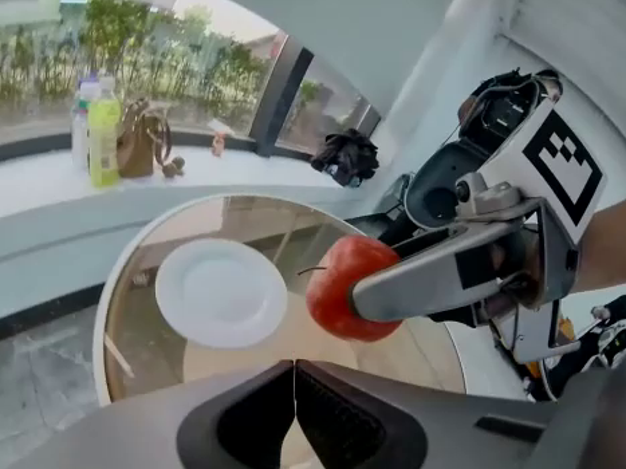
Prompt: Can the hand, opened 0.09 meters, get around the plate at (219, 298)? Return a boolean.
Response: False

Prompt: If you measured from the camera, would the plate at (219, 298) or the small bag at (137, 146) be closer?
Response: That's the plate.

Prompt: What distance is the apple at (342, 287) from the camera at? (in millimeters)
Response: That's 118 millimeters.

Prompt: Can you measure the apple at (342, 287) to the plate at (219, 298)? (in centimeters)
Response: About 15.4 centimeters.

